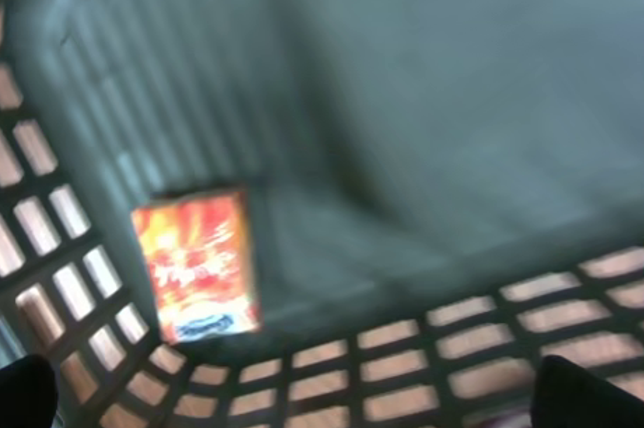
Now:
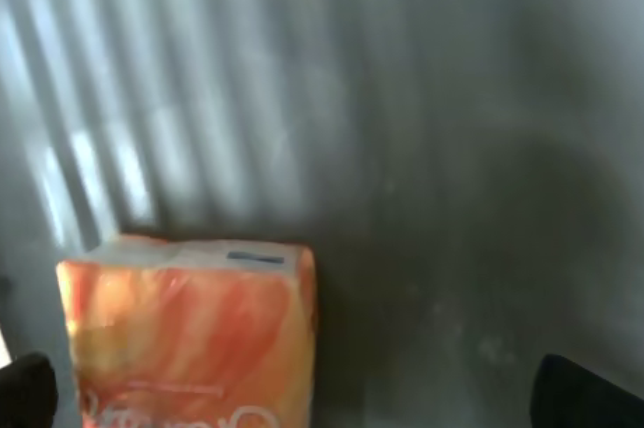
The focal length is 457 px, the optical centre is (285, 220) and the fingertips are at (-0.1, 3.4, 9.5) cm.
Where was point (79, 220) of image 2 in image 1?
[128, 198]
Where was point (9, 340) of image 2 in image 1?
[109, 259]
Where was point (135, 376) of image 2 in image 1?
[175, 249]
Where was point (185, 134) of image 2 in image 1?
[174, 148]
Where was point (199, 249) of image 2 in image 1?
[190, 195]
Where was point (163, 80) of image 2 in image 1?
[159, 124]
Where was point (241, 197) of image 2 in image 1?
[205, 172]
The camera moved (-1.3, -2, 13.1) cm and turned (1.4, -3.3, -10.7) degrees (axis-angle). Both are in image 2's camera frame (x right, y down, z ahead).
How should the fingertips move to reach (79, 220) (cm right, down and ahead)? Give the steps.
Match in image 1: (128, 198)
Lens distortion: small
Without the rotation = (128, 198) rotated by (-1.4, 3.3, 10.7) degrees = (163, 184)
Disparity in x = 163 - 79 = 84 px
Pixels from centre = 163 - 285 = -122 px
Depth = (focal length * move right - pixels from centre * move ahead) / disparity = (457 * (-1.3) - (-122) * 13.1) / 84 = (-594.1 - (-1598.2)) / 84 = 1004.1 / 84 = 12.0 cm
Right of the camera = (x - centre x) * depth / focal length = (79 - 285) * 12.0 / 457 = -5.4 cm
Down from the camera = (y - centre y) * depth / focal length = (220 - 220) * 12.0 / 457 = 0.0 cm
Offset = (right, down, depth) - fingertips = (-5.4, 0.0, 12.0) - (-0.1, 3.4, 9.5) = (-5.3, -3.4, 2.5) cm
If I closed now, would that point be between the fingertips? no
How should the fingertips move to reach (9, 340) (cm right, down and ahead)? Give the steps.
Match in image 1: (109, 259)
Lens distortion: small
Without the rotation = (109, 259) rotated by (-1.4, 3.3, 10.7) degrees = (133, 239)
Disparity in x = 133 - 9 = 124 px
Pixels from centre = 133 - 285 = -152 px
Depth = (focal length * move right - pixels from centre * move ahead) / disparity = (457 * (-1.3) - (-152) * 13.1) / 124 = (-594.1 - (-1991.2)) / 124 = 1397.1 / 124 = 11.3 cm
Right of the camera = (x - centre x) * depth / focal length = (9 - 285) * 11.3 / 457 = -6.8 cm
Down from the camera = (y - centre y) * depth / focal length = (340 - 220) * 11.3 / 457 = 3.0 cm
Offset = (right, down, depth) - fingertips = (-6.8, 3.0, 11.3) - (-0.1, 3.4, 9.5) = (-6.7, -0.4, 1.8) cm
If I closed now, would that point be between the fingertips? no
